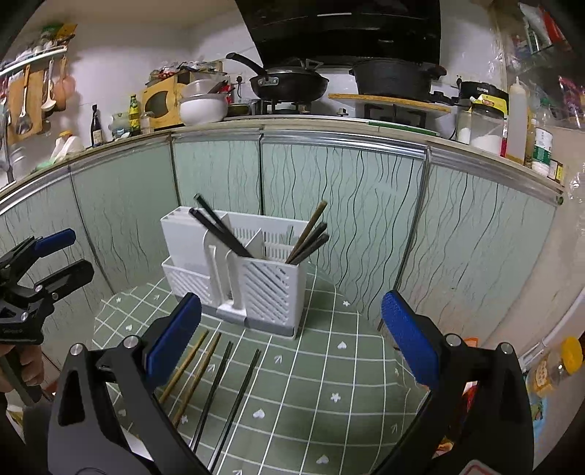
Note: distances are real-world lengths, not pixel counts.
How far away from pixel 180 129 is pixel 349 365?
91.0cm

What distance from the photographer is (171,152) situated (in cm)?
80.1

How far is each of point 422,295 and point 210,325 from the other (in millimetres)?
557

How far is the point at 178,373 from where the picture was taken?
0.27 m

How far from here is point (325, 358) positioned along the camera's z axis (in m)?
0.32

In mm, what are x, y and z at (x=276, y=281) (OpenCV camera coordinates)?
(-17, 63, 288)

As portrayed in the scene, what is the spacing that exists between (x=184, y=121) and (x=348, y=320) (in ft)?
2.74

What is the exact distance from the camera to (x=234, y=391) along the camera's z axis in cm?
25.9

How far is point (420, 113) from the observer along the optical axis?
61.4 cm

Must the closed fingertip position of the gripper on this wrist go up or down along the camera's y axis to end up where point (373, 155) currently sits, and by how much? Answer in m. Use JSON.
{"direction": "up", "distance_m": 0.220}

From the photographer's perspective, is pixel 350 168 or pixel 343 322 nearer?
pixel 343 322

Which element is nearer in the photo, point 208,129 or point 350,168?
point 350,168

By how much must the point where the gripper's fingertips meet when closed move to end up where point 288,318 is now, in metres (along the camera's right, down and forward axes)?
(-0.004, 0.091, 0.191)

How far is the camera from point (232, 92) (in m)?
1.17

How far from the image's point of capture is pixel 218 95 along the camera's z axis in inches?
26.18

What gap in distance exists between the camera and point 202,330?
0.35 meters

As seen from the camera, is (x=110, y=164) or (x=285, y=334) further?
(x=110, y=164)

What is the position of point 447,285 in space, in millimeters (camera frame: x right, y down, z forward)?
(435, 143, 499)

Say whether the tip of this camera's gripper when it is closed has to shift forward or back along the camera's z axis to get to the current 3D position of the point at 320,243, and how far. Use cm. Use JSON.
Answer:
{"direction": "forward", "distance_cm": 8.3}

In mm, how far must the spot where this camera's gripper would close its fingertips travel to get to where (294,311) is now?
195

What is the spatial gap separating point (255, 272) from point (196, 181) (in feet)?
2.13

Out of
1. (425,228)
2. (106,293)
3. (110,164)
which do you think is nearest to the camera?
(425,228)

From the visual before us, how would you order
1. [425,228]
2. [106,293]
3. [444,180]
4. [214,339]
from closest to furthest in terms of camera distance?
[214,339] → [444,180] → [425,228] → [106,293]

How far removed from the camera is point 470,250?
434mm

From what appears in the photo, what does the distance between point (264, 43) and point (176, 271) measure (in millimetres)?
1138

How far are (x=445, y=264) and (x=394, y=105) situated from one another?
0.51 meters

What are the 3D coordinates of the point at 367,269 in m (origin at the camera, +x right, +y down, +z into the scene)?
(0.225, 0.106, 0.623)
